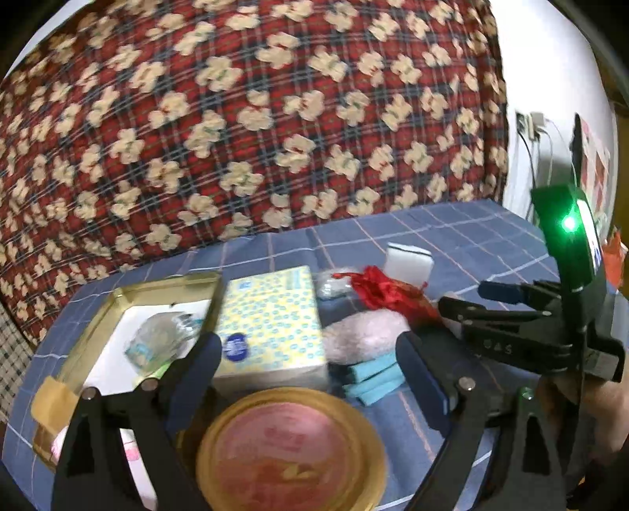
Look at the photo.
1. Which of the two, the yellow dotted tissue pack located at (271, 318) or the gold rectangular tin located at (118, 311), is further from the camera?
the gold rectangular tin
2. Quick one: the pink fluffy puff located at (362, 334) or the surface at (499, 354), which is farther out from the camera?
the pink fluffy puff located at (362, 334)
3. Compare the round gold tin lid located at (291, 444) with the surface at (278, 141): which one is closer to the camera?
the round gold tin lid located at (291, 444)
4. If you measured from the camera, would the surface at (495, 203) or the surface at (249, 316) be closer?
the surface at (249, 316)
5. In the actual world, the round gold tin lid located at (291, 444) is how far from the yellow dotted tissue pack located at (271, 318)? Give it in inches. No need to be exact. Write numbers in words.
four inches
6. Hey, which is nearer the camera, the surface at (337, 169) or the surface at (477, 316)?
the surface at (477, 316)
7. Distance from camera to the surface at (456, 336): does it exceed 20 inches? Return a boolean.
false
